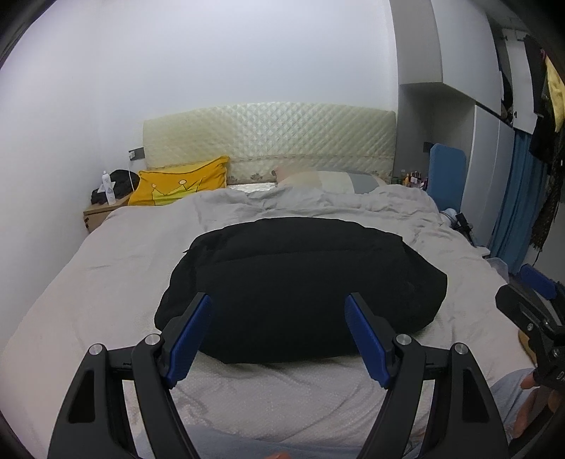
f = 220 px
Q: Could you check if the surface at <227, 214> is closer to the camera than 200 centimetres? True or false?
A: true
Q: Could you check if the white bottle at <107, 189> is closer to the camera than 200 centimetres? True or false?
A: true
Q: Could you check if the surface at <411, 255> is closer to the camera than 60 centimetres? True or false?
A: true
Q: Could you check if the surface at <204, 383> is closer to the camera than 53 centimetres? True or false?
A: true
Q: Could you check if the bedside cabinet at <97, 212> is closer to the camera than 200 centimetres? True or false?
A: true
Q: Could you check if the blue upright panel at <446, 176> is closer to the camera than 54 centimetres? True or false?
A: false
Q: Taking 45 centimetres as the threshold, is the bed at <106, 268> beyond it from the camera? True or false?
A: true
Q: Q: distance between the white bottle at <107, 189> and the bed at <106, 268> (cm)? Leave out the unit.
A: 76.8
